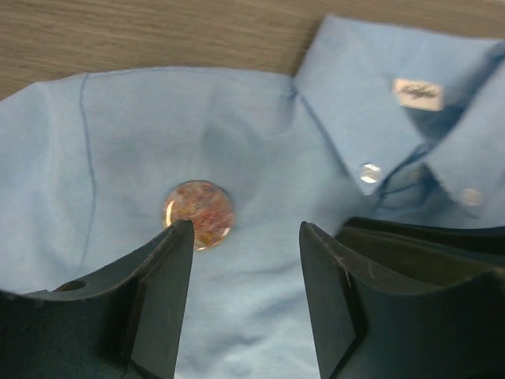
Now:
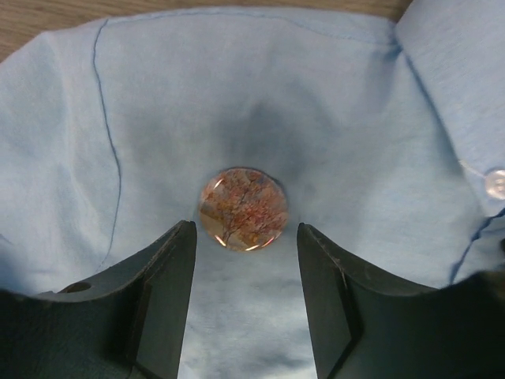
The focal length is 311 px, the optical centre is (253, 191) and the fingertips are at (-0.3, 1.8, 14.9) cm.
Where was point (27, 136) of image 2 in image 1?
[9, 166]
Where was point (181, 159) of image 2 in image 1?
[147, 176]
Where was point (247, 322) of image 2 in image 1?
[207, 312]
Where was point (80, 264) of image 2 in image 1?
[54, 277]
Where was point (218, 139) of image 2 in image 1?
[177, 158]
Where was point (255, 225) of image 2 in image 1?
[209, 226]
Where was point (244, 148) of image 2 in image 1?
[197, 165]
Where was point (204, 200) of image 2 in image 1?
[167, 209]
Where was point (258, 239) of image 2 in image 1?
[212, 237]
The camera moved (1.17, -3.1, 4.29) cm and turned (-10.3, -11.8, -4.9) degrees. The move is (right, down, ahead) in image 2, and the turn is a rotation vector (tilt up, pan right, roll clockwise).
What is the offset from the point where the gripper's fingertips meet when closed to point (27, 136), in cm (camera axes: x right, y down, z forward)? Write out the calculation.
Same point in image 1: (9, 166)
Lens distortion: small
Without the rotation = (9, 166) rotated by (10.3, 11.8, 4.9) degrees = (98, 98)
Parallax in x = 98 - 27 = 71 px
Pixels from centre = 98 - 253 = -155 px
Depth = (focal length · move right - pixels from centre · move ahead) / parallax = (311 · 1.17 - (-155) · 4.29) / 71 = (363.87 - (-664.95)) / 71 = 1028.82 / 71 = 14.5 cm
Right of the camera ≈ -10.7 cm
Down from the camera ≈ -2.6 cm
Offset = (right, down, depth) - fingertips = (-10.7, -2.6, 14.5) - (-0.3, 1.8, 14.9) = (-10.4, -4.4, -0.4) cm
Between the fingers? no
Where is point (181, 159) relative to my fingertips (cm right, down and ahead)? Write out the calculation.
Same point in image 1: (147, 176)
Lens distortion: small
Without the rotation = (147, 176) rotated by (10.3, 11.8, 4.9) degrees = (217, 115)
Parallax in y = 115 - 159 = -44 px
Pixels from centre = 115 - 191 = -76 px
Depth = (focal length · move down - pixels from centre · move ahead) / parallax = (311 · (-3.1) - (-76) · 4.29) / (-44) = (-964.1 - (-326.04)) / (-44) = -638.06 / (-44) = 14.5 cm
Right of the camera = (x - centre x) · depth / focal length = (181 - 253) · 14.5 / 311 = -3.4 cm
Down from the camera = (y - centre y) · depth / focal length = (159 - 191) · 14.5 / 311 = -1.5 cm
Offset = (right, down, depth) - fingertips = (-3.4, -1.5, 14.5) - (-0.3, 1.8, 14.9) = (-3.1, -3.3, -0.4) cm
Between the fingers? no
